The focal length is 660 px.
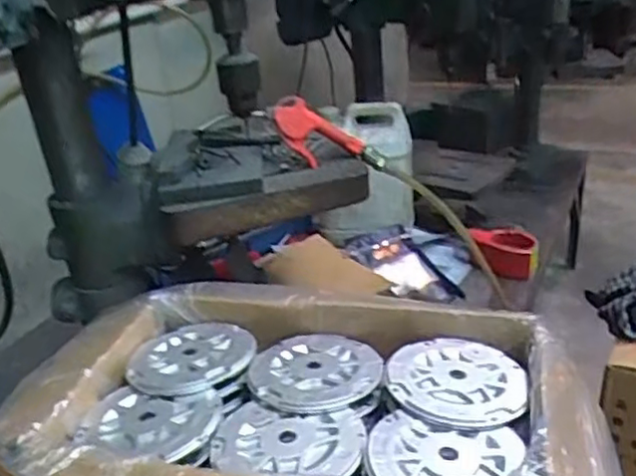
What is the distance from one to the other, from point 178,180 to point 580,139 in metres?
2.261

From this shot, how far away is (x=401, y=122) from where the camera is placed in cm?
119.5

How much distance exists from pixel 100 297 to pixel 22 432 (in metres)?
0.299

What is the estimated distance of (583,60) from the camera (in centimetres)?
164.7

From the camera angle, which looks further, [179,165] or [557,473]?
[179,165]

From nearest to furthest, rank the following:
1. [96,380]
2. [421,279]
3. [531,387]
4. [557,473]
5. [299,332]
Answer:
[557,473] → [531,387] → [96,380] → [299,332] → [421,279]

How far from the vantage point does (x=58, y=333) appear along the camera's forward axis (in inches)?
41.47

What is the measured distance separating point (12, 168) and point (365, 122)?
612 mm

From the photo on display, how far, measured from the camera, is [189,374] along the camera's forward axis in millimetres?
667

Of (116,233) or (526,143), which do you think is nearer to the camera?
(116,233)

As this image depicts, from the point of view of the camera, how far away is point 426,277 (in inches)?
43.55

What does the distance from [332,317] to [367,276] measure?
339mm

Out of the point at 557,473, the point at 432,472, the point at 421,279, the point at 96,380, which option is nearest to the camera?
the point at 557,473

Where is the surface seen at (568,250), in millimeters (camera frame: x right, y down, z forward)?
(793, 39, 2075)

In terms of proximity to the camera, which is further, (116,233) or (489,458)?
(116,233)

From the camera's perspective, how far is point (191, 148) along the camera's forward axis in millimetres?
887

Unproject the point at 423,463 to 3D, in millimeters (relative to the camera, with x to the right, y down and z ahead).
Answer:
(87, 187, 544)

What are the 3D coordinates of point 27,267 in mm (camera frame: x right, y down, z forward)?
(-546, 55, 1232)

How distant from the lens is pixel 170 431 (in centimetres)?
60.5

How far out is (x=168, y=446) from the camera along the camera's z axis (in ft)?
1.939

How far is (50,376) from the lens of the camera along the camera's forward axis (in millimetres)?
647

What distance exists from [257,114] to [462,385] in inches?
16.75

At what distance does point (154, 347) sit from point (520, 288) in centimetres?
65.9
